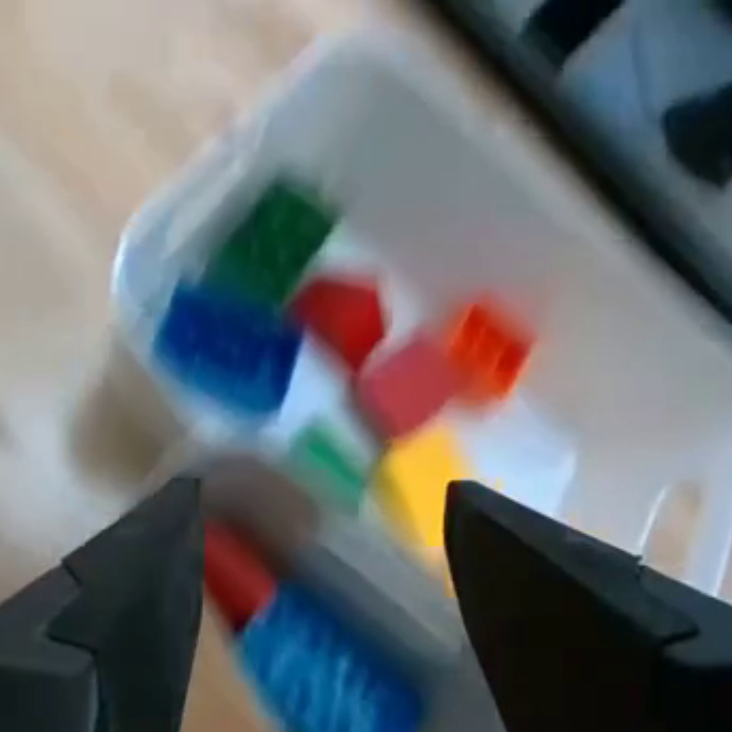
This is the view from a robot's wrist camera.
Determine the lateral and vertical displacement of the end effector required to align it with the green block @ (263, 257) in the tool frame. left by 12 mm, up by 11 mm
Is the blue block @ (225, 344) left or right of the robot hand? left
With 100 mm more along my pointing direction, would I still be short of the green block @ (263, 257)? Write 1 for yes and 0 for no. 1
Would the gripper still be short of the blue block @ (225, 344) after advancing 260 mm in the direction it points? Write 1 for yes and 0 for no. 0
